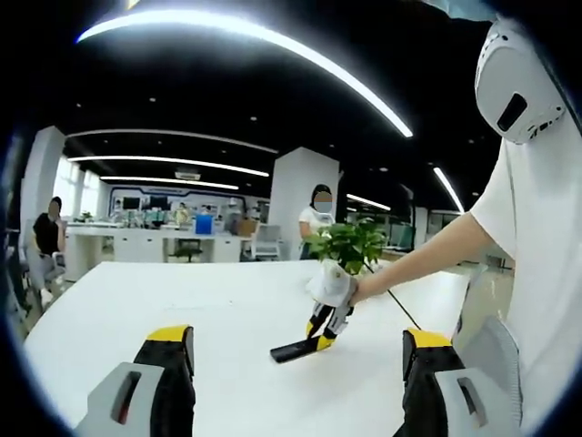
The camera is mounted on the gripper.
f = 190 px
[request] Depth of pixel x=215, y=203 from the viewer? Tell me briefly.
[reply] Close to 4569 millimetres.
[request] Would you say pixel x=448, y=314 is behind pixel x=296, y=174, depth-wise, from the camera's view? True or false?
[reply] false
[request] I want to know how far pixel x=244, y=295 is from the camera. Tell me briefly.
[reply] Roughly 667 millimetres from the viewpoint.
[request] What's the camera depth reading for pixel x=339, y=340? Tell me briefly.
[reply] Pixel x=339, y=340 sits about 417 millimetres away.
